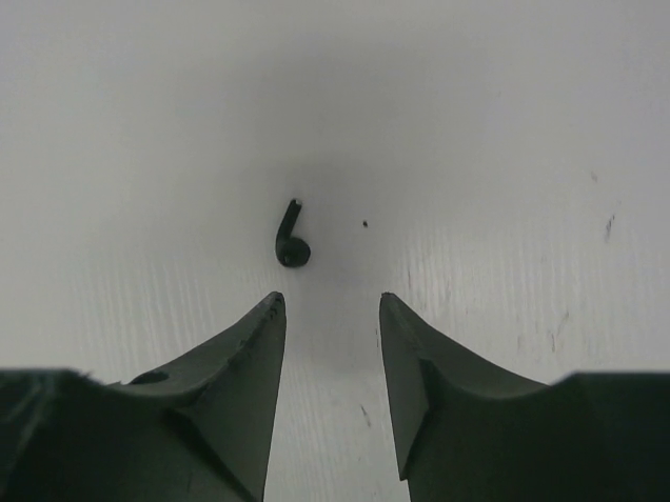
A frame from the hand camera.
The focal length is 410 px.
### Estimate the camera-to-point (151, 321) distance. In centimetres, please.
20.9

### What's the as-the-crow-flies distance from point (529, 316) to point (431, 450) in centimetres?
15.3

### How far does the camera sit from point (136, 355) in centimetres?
21.1

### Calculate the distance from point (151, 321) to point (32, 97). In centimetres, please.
12.5

